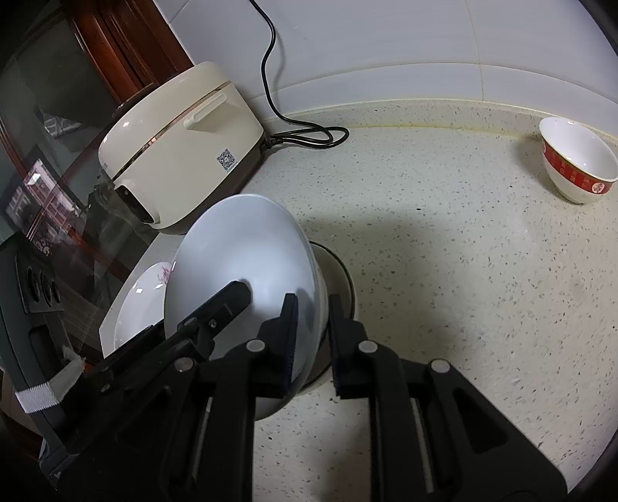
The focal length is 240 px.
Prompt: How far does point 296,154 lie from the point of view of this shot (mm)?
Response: 372

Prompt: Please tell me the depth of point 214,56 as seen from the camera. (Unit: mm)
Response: 349

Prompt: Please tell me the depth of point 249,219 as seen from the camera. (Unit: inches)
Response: 5.6

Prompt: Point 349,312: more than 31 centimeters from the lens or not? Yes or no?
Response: No.

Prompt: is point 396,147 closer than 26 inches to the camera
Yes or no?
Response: Yes.

